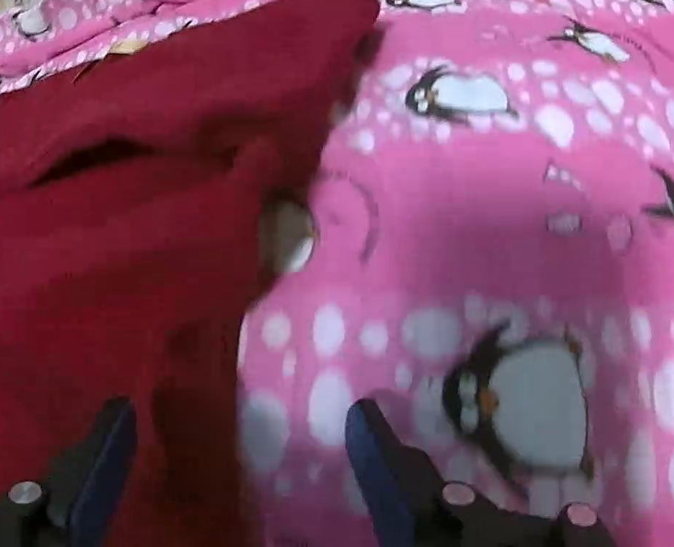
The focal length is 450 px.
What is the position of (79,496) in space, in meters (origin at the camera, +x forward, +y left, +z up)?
(0.063, 0.045, -0.041)

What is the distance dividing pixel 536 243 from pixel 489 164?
0.130 ft

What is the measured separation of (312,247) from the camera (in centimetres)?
16.5

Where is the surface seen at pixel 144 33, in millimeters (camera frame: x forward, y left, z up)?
(326, 158, 218)

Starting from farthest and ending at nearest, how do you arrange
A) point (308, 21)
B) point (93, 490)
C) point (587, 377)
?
point (308, 21)
point (587, 377)
point (93, 490)

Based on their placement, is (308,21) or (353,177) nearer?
(353,177)

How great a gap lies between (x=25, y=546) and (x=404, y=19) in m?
0.308

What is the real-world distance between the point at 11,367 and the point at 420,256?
165 mm

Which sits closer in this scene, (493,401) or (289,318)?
(493,401)

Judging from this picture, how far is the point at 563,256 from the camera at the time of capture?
13.7 cm

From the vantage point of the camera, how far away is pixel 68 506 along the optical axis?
6.0cm

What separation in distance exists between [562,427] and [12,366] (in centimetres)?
20.0

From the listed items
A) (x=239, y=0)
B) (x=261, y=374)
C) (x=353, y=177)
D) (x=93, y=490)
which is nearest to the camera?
(x=93, y=490)

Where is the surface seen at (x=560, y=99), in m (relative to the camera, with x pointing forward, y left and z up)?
(0.178, -0.109, 0.080)

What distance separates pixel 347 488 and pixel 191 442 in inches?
2.00

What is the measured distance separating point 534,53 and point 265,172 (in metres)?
0.166

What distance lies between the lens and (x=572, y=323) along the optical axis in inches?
4.99

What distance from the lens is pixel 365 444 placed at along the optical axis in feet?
0.324

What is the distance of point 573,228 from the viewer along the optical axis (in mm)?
141

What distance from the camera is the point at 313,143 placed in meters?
0.189

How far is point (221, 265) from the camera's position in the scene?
6.10 inches

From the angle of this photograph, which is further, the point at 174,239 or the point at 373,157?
the point at 373,157

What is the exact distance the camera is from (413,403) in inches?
5.02
